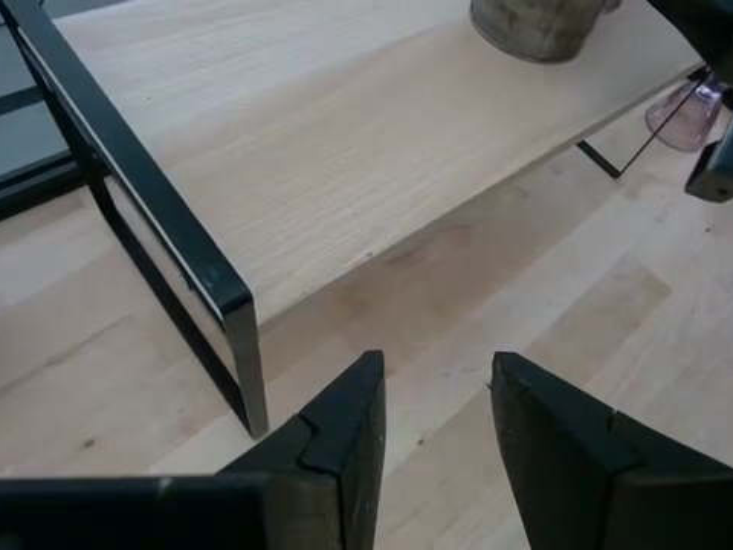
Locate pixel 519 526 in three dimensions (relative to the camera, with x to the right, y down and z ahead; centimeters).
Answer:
(9.6, 15.7, 30.2)

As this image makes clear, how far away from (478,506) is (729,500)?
0.976ft

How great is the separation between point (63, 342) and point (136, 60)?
0.184 m

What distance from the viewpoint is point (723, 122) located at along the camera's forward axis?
53.7 cm

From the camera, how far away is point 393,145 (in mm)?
244

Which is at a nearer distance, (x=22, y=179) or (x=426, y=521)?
(x=426, y=521)

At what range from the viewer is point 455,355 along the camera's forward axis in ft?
1.160

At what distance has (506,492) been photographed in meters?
0.310

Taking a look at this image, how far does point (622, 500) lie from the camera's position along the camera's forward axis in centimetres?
5.5

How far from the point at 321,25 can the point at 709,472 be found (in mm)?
288

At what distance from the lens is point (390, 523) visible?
0.964ft

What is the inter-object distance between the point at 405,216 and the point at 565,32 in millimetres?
171

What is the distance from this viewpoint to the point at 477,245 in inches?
15.90

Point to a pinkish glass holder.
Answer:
(683,112)

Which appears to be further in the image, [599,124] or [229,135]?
[599,124]

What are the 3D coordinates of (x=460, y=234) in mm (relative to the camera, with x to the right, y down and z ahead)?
(78, -33, 407)

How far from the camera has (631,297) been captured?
0.400 meters

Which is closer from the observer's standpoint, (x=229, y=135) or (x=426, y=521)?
(x=229, y=135)
